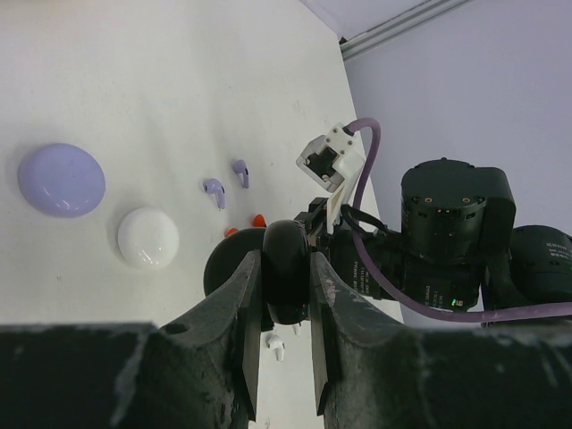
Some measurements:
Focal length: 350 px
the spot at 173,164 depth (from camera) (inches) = 12.6
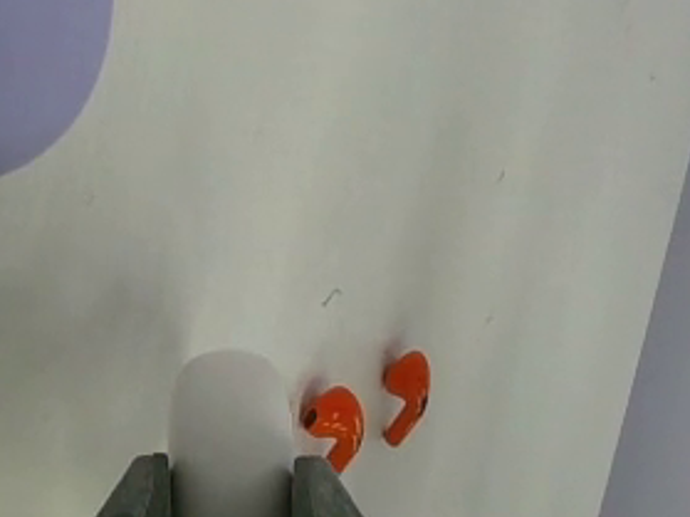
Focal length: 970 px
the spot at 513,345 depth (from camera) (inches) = 16.4
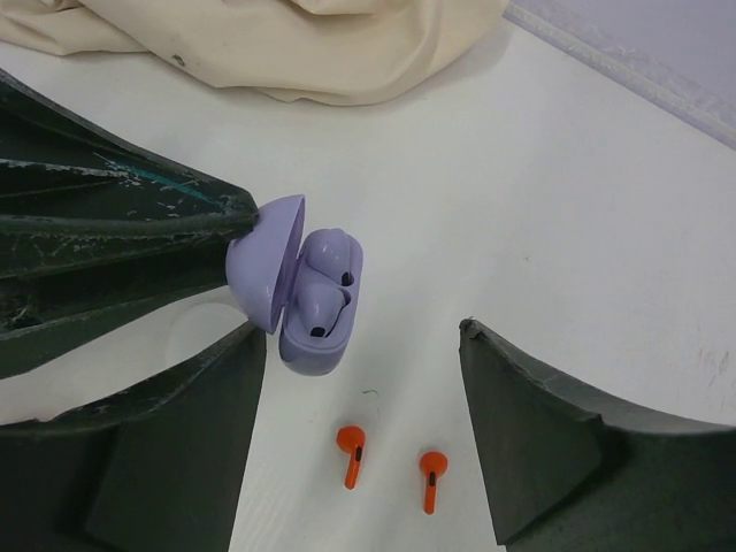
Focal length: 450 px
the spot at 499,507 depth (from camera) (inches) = 4.2
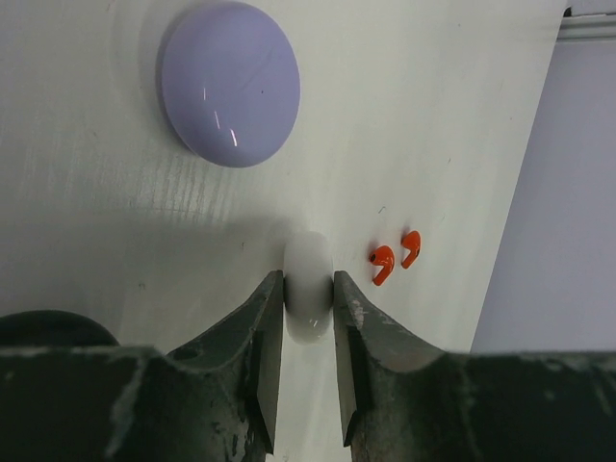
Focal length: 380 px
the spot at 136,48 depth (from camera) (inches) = 4.0
